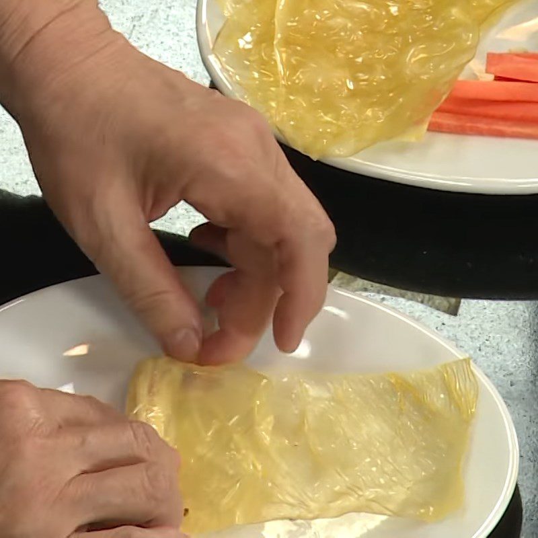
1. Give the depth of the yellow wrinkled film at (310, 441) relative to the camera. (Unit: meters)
About 0.516 meters.
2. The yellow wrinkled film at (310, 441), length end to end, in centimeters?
About 13.0 centimeters.
